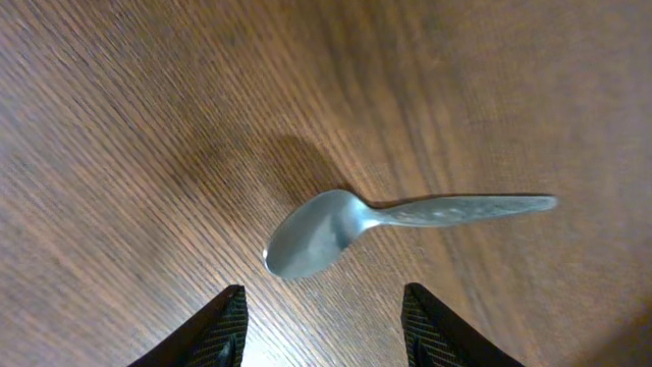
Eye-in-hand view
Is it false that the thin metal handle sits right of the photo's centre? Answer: no
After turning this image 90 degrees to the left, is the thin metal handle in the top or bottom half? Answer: top
